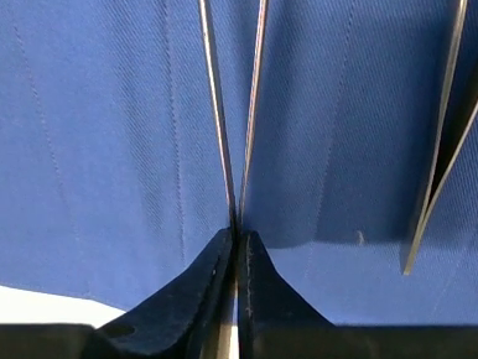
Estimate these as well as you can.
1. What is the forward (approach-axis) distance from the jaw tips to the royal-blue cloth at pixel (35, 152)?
0.6 in along the approach axis.
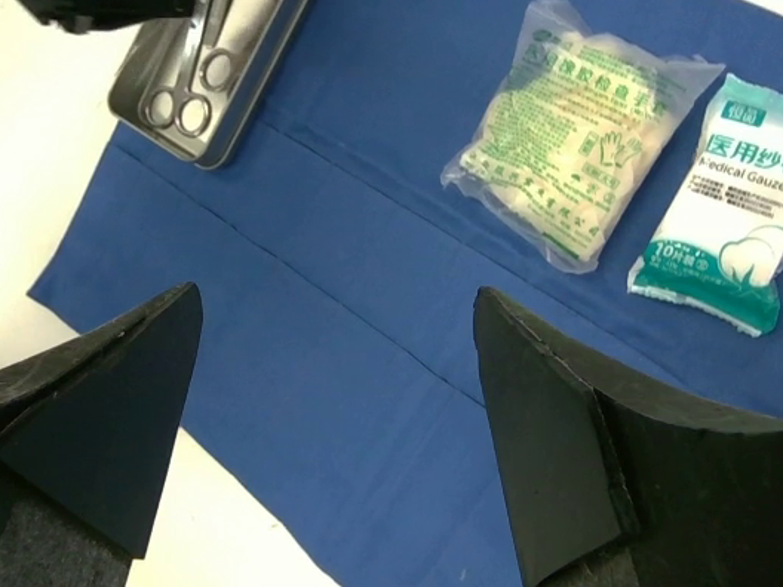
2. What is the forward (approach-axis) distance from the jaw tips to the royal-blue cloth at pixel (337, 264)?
4.7 in along the approach axis.
